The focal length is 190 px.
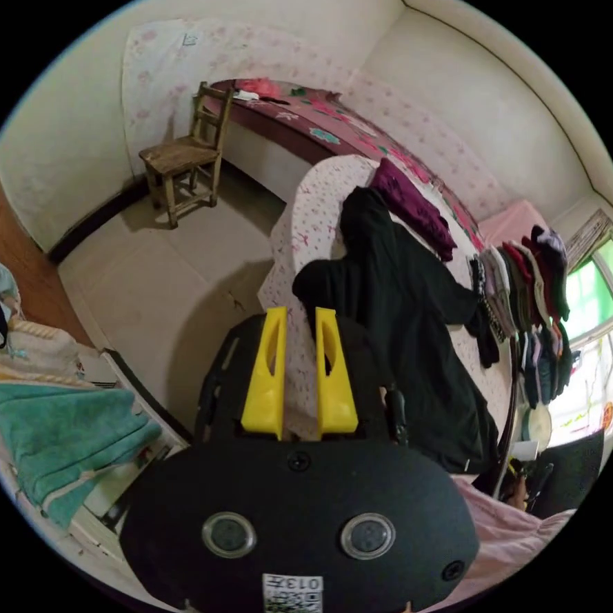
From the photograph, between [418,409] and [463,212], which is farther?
[463,212]

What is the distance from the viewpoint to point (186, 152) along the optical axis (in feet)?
2.920

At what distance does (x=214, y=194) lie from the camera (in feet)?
4.294

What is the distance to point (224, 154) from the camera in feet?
4.369

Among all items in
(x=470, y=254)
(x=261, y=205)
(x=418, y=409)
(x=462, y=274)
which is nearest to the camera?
(x=418, y=409)

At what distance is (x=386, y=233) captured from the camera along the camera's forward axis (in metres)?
0.417

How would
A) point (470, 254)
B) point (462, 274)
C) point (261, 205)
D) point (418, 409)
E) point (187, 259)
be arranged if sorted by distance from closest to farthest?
1. point (418, 409)
2. point (462, 274)
3. point (470, 254)
4. point (187, 259)
5. point (261, 205)

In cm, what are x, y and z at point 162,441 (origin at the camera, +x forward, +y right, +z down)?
(48.5, -52.9, 49.4)

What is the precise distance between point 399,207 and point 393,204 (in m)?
0.025

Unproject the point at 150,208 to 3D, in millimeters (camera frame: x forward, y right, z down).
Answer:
(1208, -1315, -842)

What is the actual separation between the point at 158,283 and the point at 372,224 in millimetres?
1321

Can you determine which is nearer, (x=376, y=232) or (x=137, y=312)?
(x=376, y=232)

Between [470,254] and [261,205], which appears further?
[261,205]

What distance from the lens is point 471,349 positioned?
54.8 centimetres

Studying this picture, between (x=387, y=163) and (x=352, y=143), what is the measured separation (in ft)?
2.355

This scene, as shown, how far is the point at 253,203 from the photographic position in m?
1.582

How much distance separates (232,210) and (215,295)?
794 mm

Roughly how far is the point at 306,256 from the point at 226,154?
169.8 centimetres

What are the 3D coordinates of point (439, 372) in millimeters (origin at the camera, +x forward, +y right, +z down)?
(420, 348, 168)

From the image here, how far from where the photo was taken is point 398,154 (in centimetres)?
161.1

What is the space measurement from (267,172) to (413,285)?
1399 mm

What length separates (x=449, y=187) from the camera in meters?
2.111

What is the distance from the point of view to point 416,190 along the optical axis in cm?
67.4
